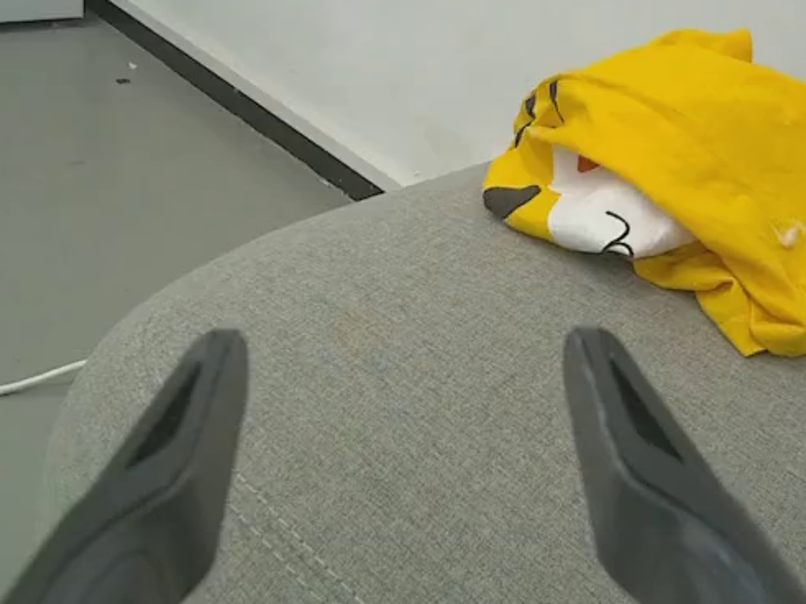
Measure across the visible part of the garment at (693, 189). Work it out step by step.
Actual size ≈ 11.6 cm
Edge pixels: (645, 278), (760, 66)
Size in the image = √((760 − 645)² + (278 − 66)²) = 241 px
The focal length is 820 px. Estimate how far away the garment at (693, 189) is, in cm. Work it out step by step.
Depth = focal length × actual size / size in the image = 820 × 11.6 / 241 = 39.5 cm
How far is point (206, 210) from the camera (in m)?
1.087
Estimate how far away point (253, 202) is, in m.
1.133
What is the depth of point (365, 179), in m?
1.167
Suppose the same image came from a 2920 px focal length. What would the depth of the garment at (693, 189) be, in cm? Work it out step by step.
Depth = focal length × actual size / size in the image = 2920 × 11.6 / 241 = 140.5 cm
